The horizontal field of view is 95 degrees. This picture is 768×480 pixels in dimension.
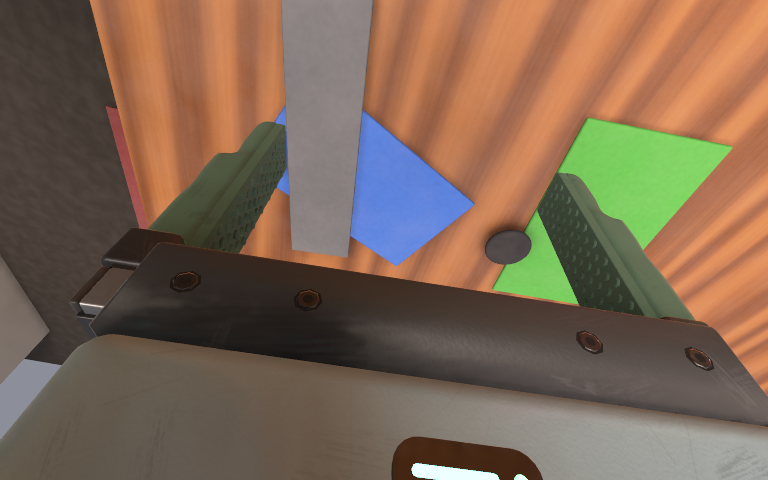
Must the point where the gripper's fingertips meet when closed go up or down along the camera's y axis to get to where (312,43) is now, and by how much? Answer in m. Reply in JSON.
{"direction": "up", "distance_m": 0.106}

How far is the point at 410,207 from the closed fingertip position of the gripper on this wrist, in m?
0.183

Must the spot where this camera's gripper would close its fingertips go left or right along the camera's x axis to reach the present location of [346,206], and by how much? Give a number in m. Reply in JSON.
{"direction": "left", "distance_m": 0.050}

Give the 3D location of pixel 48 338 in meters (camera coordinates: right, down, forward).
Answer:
(-1.897, 0.557, 2.011)

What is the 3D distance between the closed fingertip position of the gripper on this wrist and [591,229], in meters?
0.068

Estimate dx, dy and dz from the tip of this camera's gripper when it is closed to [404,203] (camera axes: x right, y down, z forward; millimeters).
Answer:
(4, -4, 180)

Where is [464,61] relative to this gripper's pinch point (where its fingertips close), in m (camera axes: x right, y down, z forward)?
(0.043, -0.097, 0.104)

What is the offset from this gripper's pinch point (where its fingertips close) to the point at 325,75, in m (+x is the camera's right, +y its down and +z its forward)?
(-0.057, -0.090, 0.109)

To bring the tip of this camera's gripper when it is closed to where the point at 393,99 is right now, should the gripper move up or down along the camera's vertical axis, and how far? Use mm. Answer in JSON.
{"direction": "up", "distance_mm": 78}

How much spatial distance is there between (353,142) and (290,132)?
0.052 meters

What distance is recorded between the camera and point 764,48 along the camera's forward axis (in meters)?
0.236

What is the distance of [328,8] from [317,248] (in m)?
0.213

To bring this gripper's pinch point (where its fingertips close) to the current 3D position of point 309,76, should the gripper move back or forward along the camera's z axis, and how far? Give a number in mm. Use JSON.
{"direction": "forward", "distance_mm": 110}

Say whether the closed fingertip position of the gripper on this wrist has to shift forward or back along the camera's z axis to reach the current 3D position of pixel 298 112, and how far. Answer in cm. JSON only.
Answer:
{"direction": "forward", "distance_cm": 12.8}

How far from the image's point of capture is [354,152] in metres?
0.296

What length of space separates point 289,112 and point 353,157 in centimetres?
6.1

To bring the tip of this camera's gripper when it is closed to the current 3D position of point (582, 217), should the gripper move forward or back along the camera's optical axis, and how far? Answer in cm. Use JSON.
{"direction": "back", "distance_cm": 2.6}

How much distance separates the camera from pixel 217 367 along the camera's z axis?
49mm

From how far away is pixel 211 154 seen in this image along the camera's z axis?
1.030ft

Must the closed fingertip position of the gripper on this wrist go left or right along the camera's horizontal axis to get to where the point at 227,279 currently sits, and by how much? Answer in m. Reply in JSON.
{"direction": "left", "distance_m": 0.042}
